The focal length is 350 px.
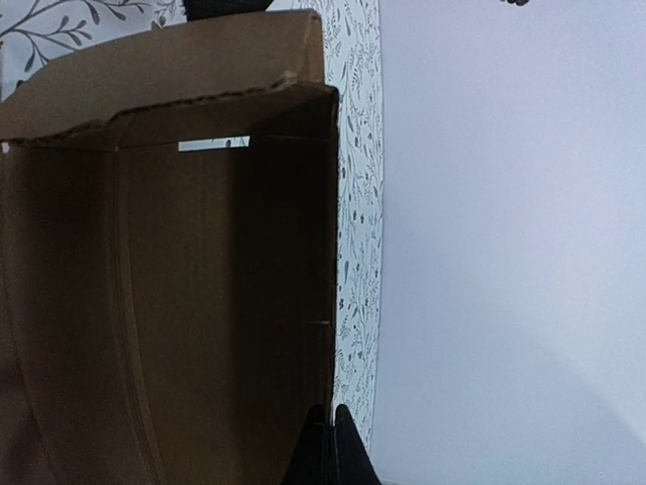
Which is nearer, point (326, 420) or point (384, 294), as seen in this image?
point (326, 420)

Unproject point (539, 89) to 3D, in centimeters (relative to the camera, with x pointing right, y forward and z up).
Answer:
(41.0, 52.5, 28.7)

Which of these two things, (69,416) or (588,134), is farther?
(588,134)

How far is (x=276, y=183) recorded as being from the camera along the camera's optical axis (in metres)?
0.127

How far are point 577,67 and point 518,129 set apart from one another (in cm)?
19.7

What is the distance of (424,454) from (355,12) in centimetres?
90.1

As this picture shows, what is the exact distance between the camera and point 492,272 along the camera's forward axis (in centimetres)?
59.5

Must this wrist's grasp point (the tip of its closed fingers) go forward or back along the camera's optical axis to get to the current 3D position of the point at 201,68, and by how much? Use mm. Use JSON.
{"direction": "back", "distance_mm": 30}

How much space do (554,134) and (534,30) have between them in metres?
0.219

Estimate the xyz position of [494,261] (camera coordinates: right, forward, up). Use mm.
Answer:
(318, 592, -40)

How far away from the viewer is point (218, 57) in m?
0.064

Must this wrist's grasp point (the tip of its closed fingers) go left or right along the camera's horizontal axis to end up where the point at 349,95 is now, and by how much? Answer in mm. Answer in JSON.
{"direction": "right", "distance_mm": 34}

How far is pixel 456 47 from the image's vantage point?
1.880 ft

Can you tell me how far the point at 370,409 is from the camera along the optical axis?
0.674 metres

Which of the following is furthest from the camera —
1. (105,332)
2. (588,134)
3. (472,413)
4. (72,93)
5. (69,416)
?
(472,413)

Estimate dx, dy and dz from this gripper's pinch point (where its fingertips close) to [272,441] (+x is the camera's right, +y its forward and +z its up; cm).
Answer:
(-2.4, 4.0, -3.6)

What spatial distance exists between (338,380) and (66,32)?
0.482 m

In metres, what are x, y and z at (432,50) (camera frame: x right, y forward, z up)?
(0.215, 0.591, 0.378)

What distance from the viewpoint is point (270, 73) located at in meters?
0.062

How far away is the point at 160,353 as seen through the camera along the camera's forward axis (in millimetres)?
140

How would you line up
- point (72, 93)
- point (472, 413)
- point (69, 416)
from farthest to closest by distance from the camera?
point (472, 413) → point (69, 416) → point (72, 93)

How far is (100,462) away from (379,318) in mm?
606

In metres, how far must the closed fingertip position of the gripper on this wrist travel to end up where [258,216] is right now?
0.076

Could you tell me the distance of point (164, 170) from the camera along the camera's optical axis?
0.440 ft

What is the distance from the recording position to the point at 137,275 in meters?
0.140

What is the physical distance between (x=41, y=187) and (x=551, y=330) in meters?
0.742

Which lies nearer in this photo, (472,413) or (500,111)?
(500,111)
